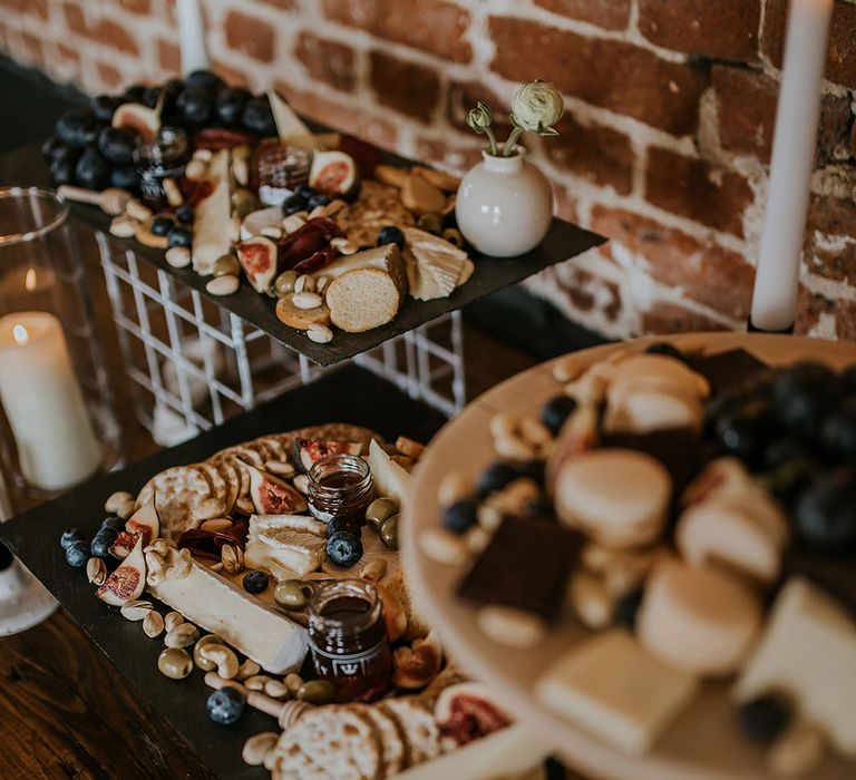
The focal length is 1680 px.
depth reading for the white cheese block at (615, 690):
27.0 inches.
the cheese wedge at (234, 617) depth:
37.7 inches.
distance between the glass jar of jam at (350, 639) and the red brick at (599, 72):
18.8 inches.
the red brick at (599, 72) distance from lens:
46.3 inches.
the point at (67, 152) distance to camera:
48.7 inches.
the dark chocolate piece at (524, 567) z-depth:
28.5 inches.
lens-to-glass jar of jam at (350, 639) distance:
35.5 inches.
